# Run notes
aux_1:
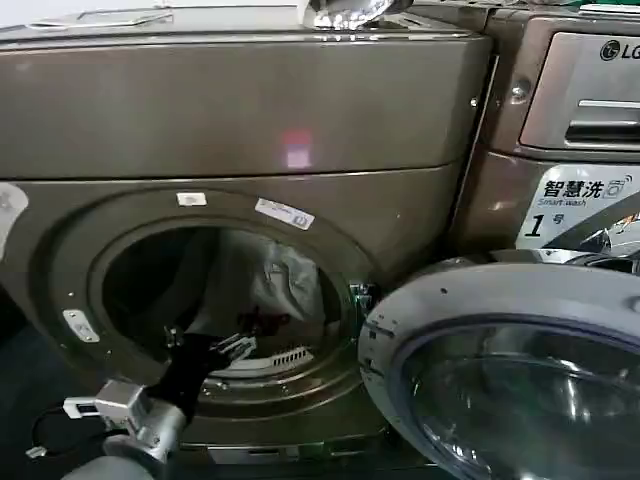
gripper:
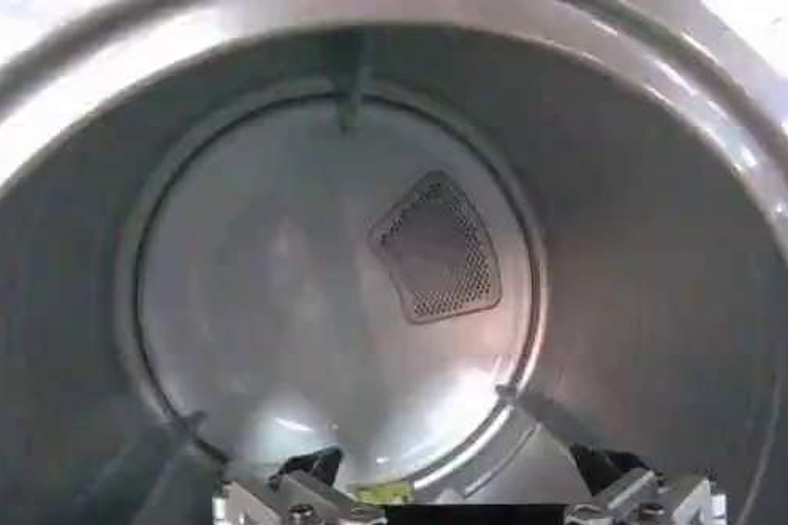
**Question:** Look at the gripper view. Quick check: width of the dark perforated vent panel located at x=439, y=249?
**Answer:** I'd say 15.2 cm.

